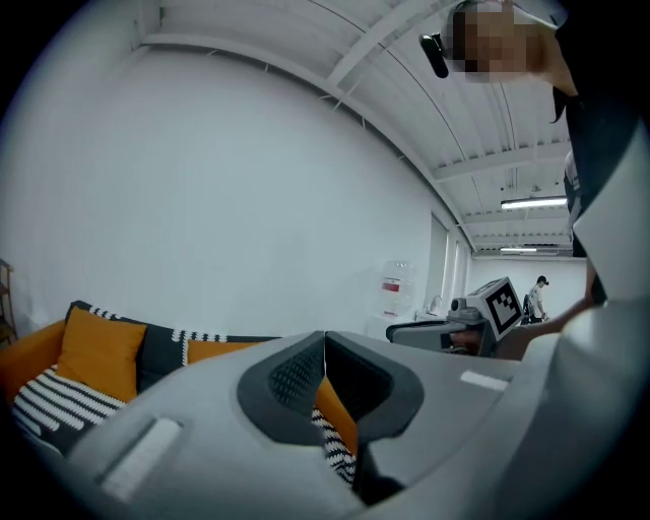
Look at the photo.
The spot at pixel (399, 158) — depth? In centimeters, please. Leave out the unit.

163.4

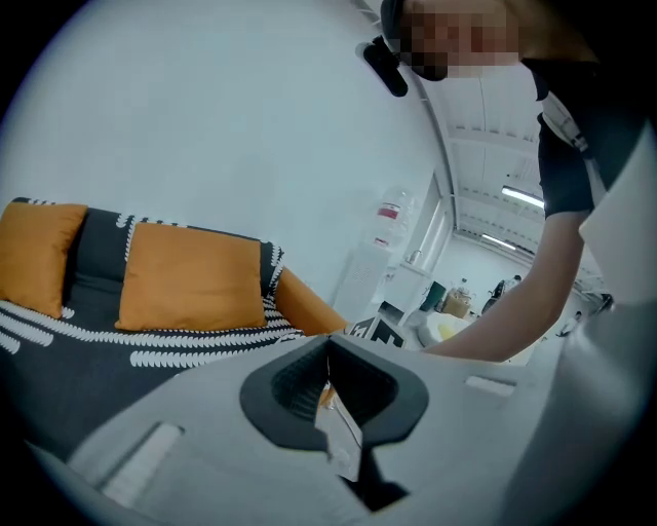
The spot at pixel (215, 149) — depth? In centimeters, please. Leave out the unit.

50.4

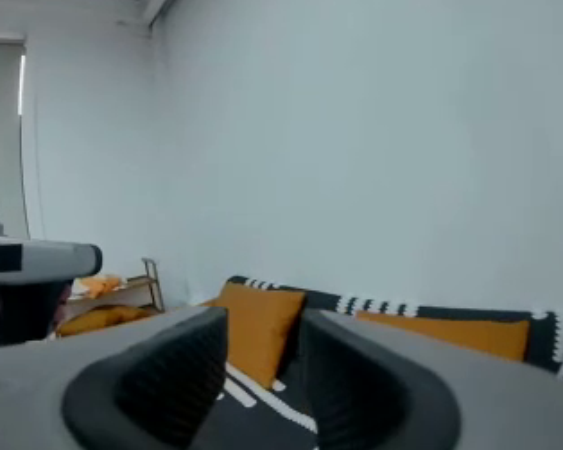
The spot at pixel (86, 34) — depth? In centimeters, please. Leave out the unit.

156.2

